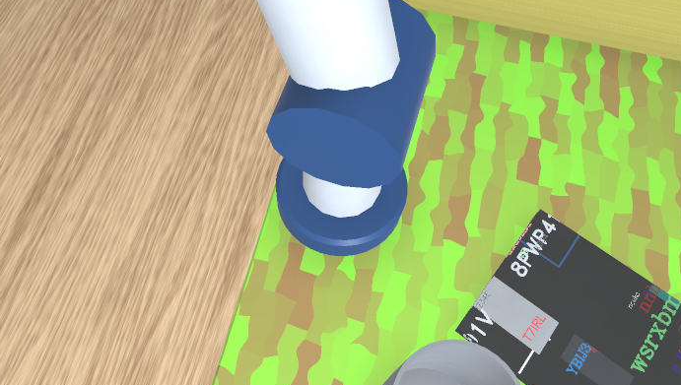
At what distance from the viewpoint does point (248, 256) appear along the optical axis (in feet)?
4.79

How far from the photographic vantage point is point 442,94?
0.61 meters

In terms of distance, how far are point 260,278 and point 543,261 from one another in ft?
0.84

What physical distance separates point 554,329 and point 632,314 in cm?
7.2

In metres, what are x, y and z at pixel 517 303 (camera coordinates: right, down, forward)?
(0.154, 0.097, 0.504)

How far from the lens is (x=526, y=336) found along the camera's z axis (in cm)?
49.3

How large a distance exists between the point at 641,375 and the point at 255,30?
1.55 meters

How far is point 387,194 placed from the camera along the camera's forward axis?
0.51 m

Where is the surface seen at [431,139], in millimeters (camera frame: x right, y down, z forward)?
(92, -55, 583)

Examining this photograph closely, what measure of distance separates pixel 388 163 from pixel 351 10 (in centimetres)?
10.7

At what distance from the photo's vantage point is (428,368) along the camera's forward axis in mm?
481

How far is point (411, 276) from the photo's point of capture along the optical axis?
519 mm

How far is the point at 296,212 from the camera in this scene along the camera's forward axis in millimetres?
501

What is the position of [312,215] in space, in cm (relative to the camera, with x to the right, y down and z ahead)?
(-2.5, 2.0, 50.1)

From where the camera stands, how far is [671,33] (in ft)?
2.02

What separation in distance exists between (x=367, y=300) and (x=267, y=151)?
1132 millimetres

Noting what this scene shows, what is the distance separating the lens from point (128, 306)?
1.38 metres

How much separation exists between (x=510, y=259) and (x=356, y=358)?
0.17 meters
